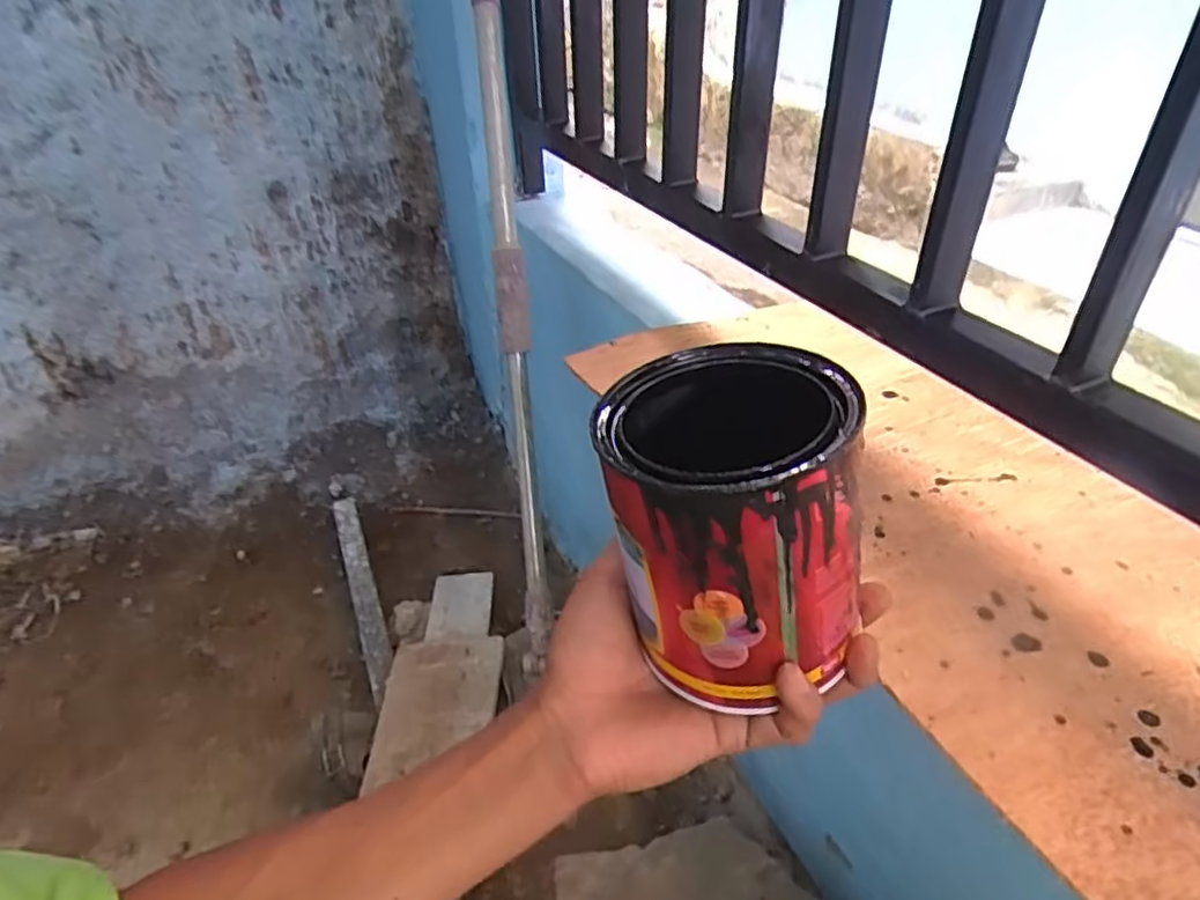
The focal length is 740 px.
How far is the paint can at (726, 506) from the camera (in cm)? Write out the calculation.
Endpoints: (726, 342), (726, 713)
Real size ~ 16.0 cm
Size in pixels = 713 - 342 = 371 px
Distance from the camera = focal length * real size / size in pixels = 740 * 16.0 / 371 = 31.9 cm
